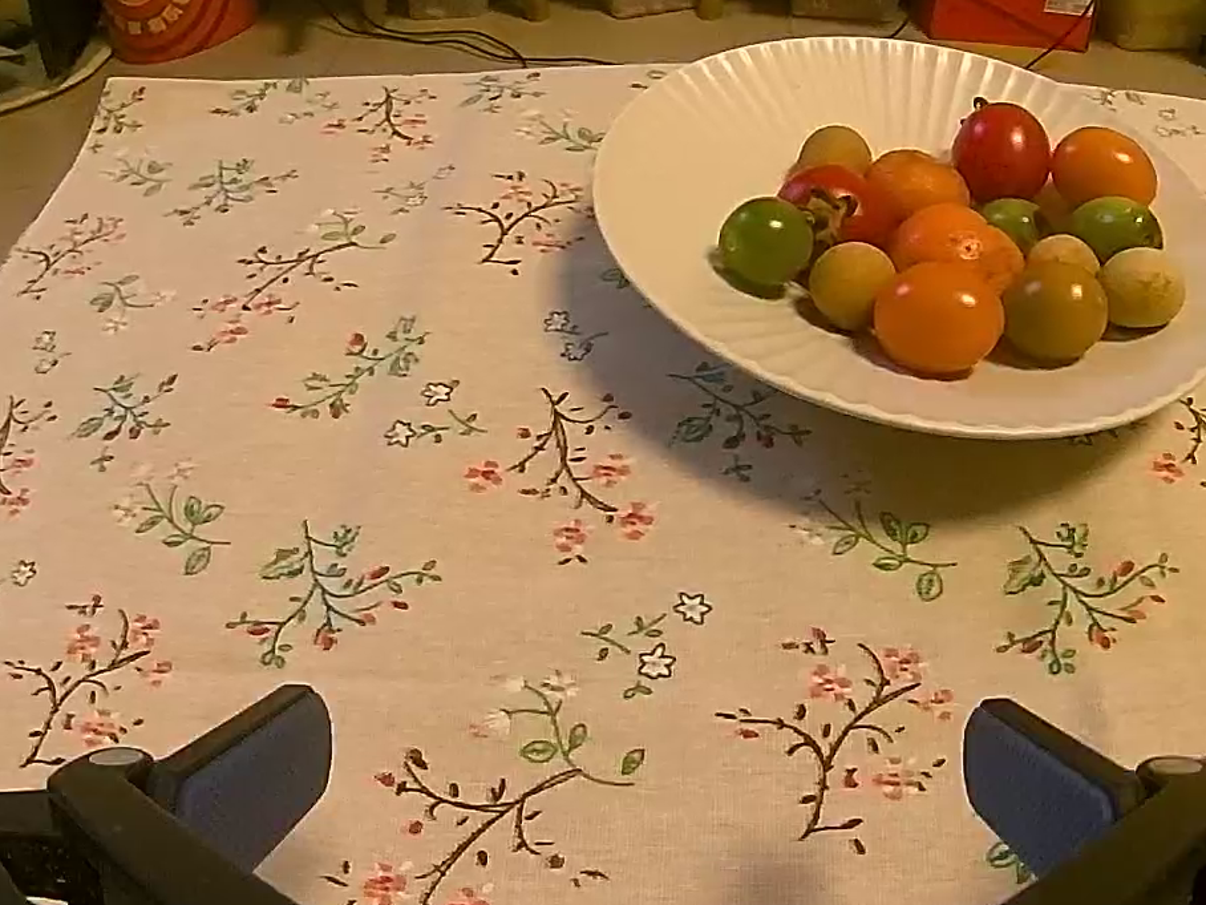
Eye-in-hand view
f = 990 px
deeper of the green tomato at pixel [769, 233] and the white plate ... white plate
estimated width of the green tomato at pixel [769, 233] (cm) ... 2.7
camera-to-green fruit at pixel [1012, 214] distance (cm) ... 29.8
distance camera to the orange tomato at pixel [939, 316] (cm) ... 25.5
distance the white plate at pixel [717, 130] to the green tomato at pixel [769, 233] (cm) ... 7.8
